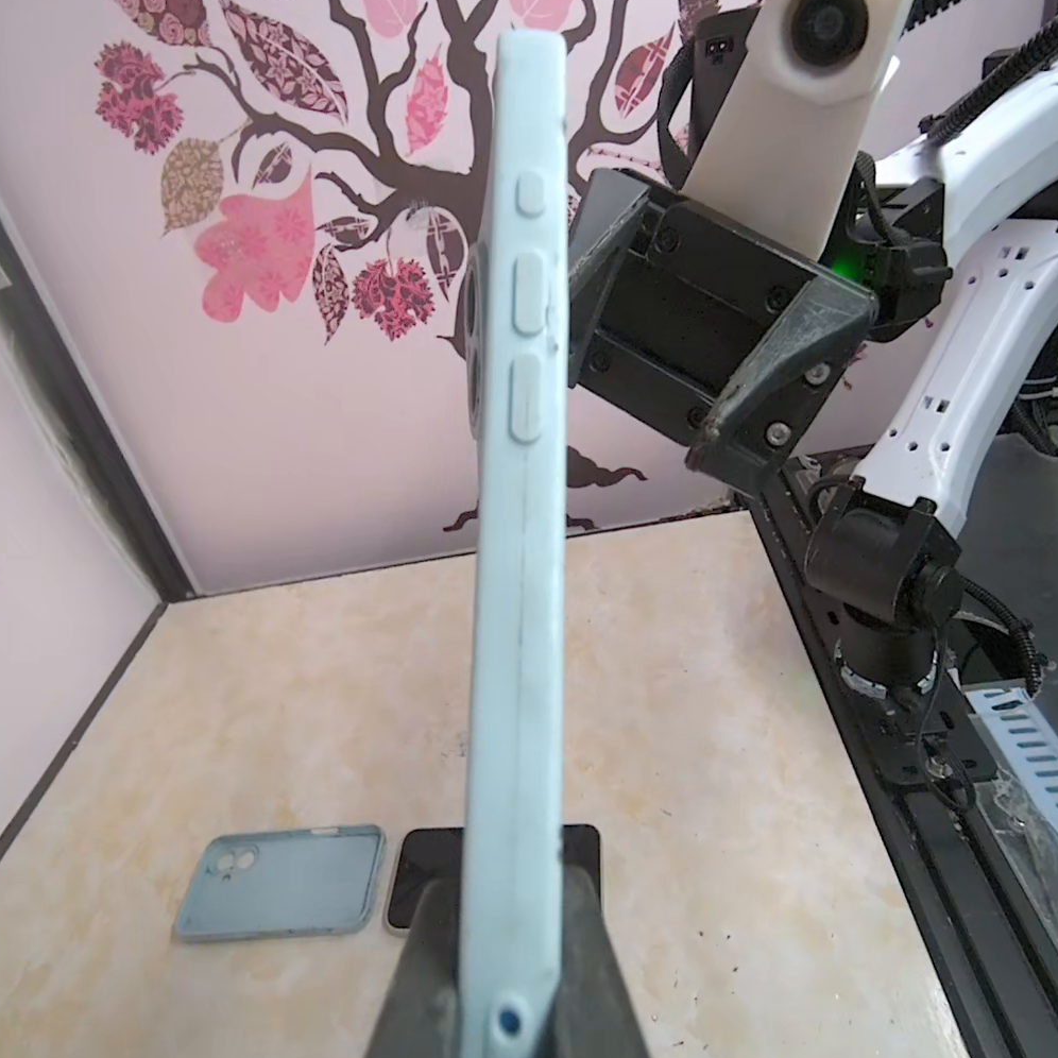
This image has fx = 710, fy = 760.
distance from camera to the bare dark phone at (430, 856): 517 mm
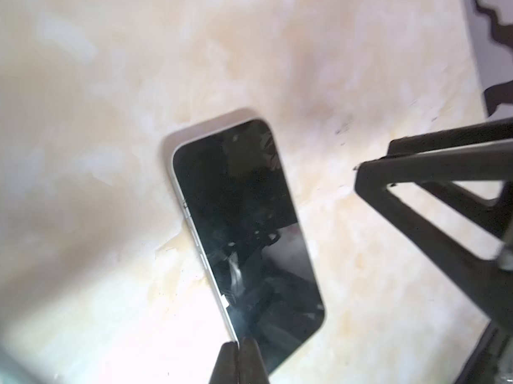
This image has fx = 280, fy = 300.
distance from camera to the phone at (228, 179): 166 mm
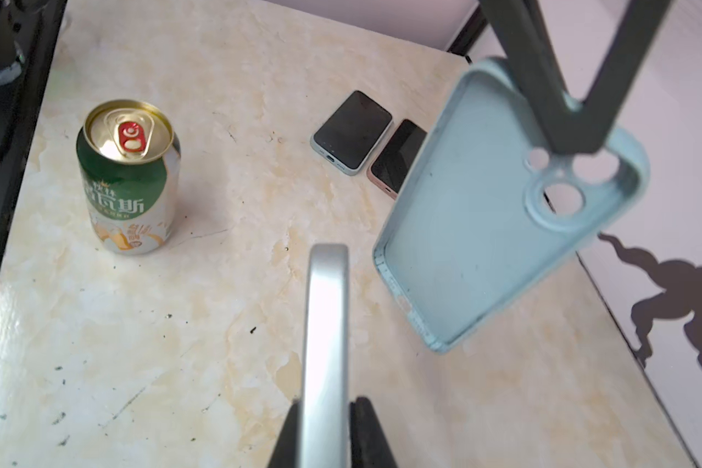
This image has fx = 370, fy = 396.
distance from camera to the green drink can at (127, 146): 245 mm
